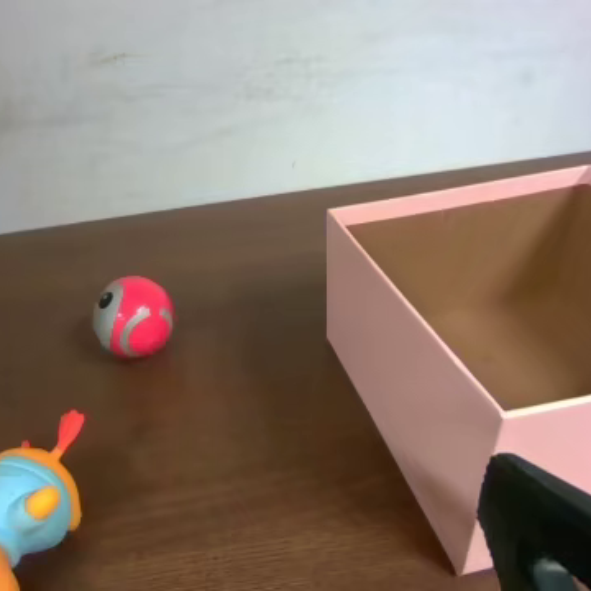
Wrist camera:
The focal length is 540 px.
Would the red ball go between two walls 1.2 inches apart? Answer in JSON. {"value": false}
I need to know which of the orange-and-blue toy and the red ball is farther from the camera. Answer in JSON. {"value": "red ball"}
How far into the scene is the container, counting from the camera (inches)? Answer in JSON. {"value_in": 10}
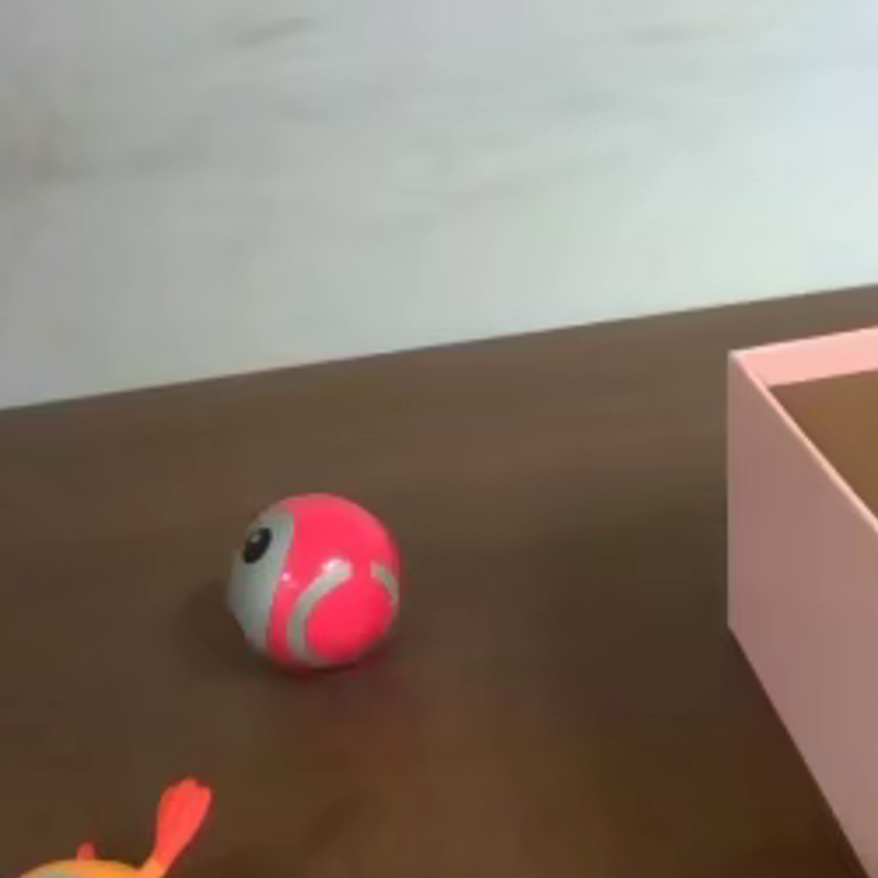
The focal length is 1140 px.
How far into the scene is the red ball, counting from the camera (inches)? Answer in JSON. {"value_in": 15}
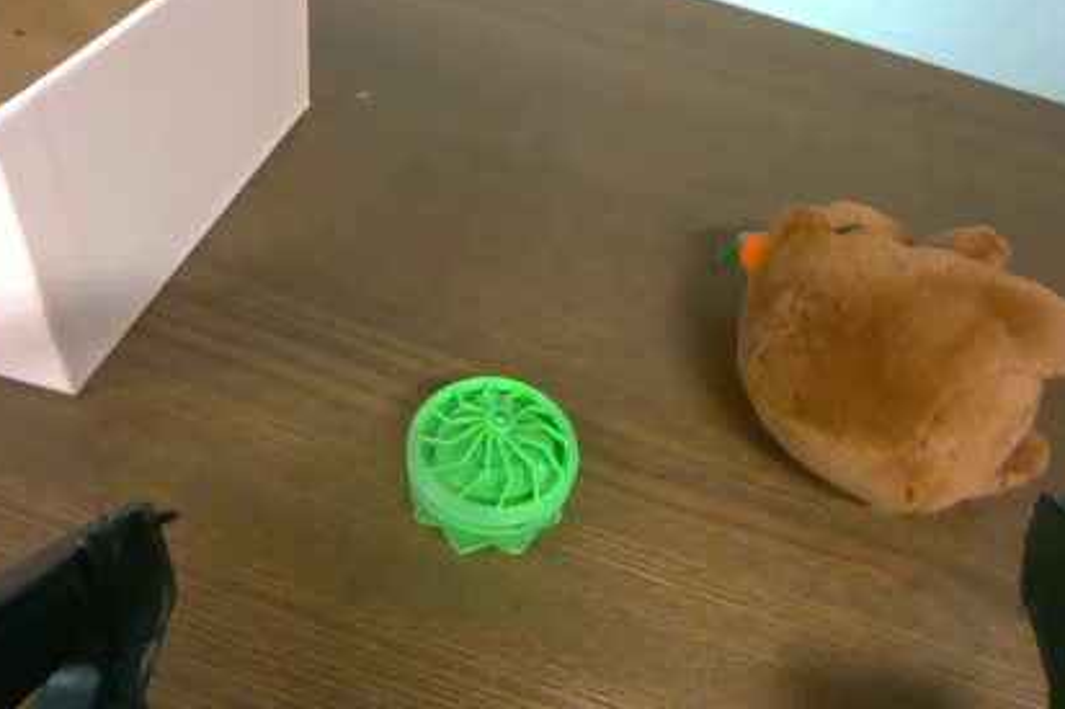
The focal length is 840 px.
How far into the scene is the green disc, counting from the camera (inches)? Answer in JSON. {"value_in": 10}
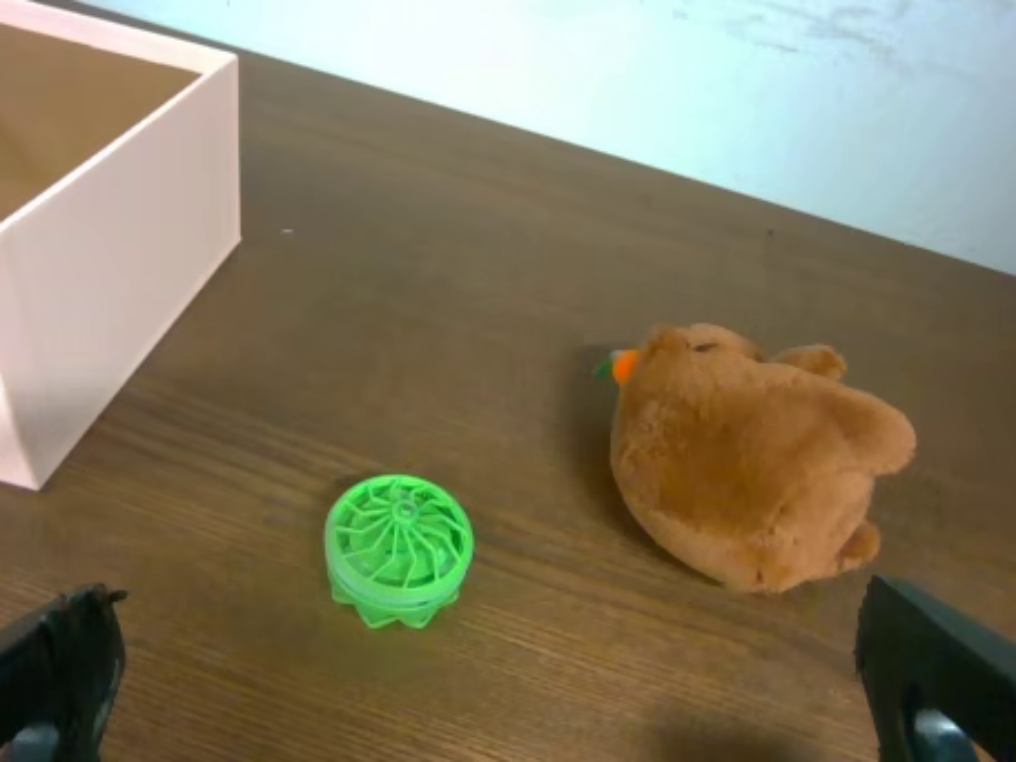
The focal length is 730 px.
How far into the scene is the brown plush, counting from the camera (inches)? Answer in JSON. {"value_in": 10}
